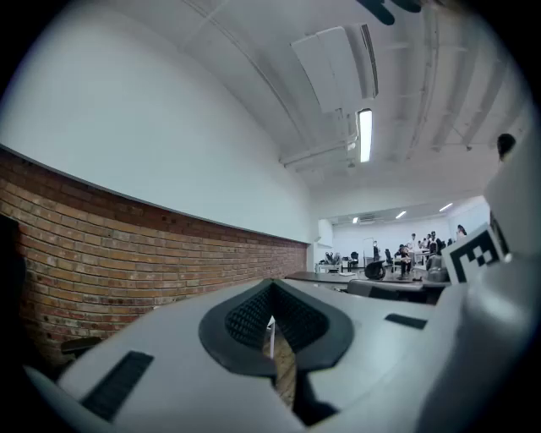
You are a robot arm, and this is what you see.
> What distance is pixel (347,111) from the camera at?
About 1.164 meters
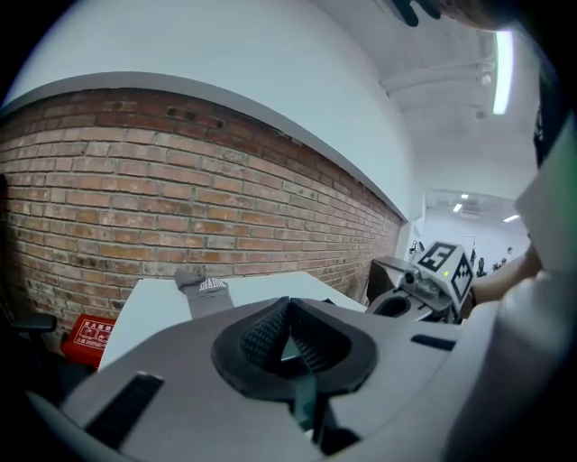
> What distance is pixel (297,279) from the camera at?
About 0.691 meters
